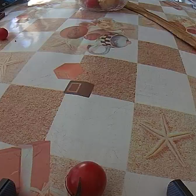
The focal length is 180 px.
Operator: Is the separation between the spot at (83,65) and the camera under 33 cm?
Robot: Yes.
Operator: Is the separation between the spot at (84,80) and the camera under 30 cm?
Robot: Yes.
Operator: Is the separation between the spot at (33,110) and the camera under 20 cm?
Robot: Yes.
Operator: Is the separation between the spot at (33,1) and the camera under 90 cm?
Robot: Yes.
